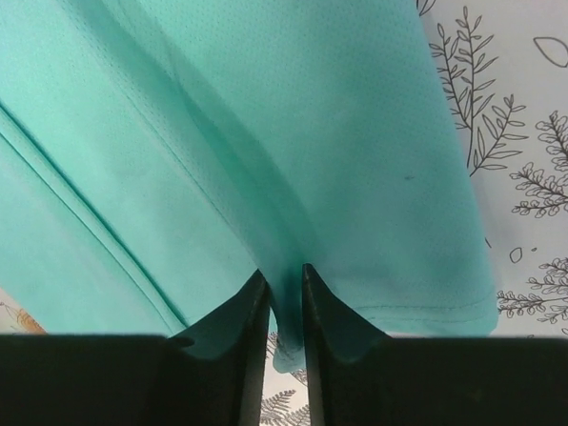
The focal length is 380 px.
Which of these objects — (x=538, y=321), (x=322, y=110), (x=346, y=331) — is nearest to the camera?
(x=346, y=331)

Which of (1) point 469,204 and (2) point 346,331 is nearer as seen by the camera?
(2) point 346,331

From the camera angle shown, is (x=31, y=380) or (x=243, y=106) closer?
(x=31, y=380)

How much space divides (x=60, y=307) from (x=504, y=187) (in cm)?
23.7

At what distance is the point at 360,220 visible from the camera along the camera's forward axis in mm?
140

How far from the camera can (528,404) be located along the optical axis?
2.9 centimetres

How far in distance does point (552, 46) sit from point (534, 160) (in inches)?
1.28

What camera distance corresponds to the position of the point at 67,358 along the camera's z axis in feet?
0.11

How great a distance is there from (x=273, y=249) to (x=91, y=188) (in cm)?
8.6

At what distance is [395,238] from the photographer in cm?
13.9

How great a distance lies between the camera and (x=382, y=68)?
108mm

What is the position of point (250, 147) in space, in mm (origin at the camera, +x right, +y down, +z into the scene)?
(-12, -24, 138)

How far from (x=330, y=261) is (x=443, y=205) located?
51 millimetres

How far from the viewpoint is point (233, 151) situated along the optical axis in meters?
0.14

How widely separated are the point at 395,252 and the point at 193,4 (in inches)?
4.29

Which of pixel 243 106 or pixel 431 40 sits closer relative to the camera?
pixel 431 40

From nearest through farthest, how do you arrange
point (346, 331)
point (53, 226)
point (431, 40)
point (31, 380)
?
point (31, 380) → point (346, 331) → point (431, 40) → point (53, 226)

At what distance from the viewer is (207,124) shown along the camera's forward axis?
137 mm

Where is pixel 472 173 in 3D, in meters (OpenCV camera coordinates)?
(0.061, -0.013, 0.120)

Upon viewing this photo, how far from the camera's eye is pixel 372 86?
0.11 meters

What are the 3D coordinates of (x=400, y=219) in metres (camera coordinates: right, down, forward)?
(0.042, 0.002, 0.134)

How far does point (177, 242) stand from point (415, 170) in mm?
109

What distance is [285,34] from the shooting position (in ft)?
0.37
